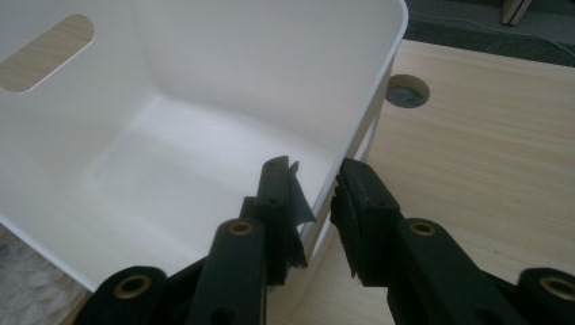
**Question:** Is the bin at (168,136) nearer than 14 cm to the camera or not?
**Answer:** No.

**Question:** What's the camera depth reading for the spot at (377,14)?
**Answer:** Looks like 17.5 cm.

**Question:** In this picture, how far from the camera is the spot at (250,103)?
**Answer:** It's roughly 28.5 cm from the lens.

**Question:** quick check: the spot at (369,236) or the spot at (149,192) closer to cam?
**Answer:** Closer: the spot at (369,236)

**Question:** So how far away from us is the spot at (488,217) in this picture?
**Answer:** The camera is 23.5 cm from the spot at (488,217).

